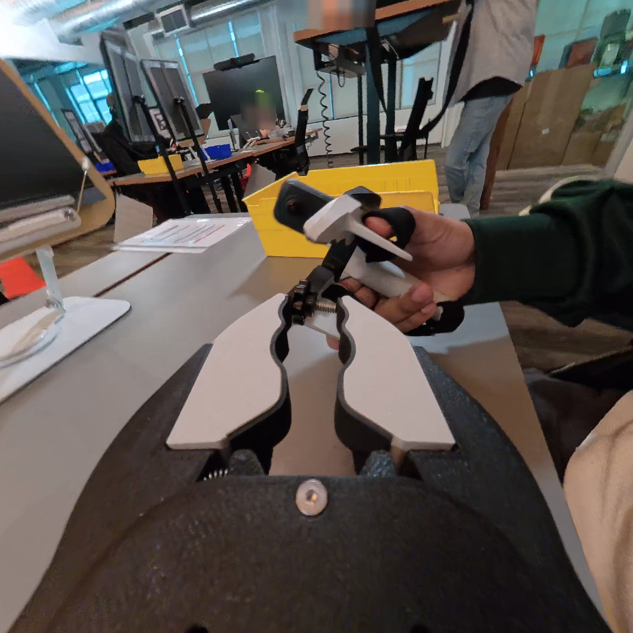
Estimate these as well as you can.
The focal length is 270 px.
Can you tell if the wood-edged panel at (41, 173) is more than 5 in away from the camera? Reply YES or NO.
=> YES
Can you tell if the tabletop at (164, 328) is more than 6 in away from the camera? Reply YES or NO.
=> YES
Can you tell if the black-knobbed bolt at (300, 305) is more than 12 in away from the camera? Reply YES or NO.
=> NO
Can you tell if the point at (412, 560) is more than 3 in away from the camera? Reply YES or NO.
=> NO
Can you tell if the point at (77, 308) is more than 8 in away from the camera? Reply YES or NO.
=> YES
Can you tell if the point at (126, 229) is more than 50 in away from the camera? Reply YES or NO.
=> YES
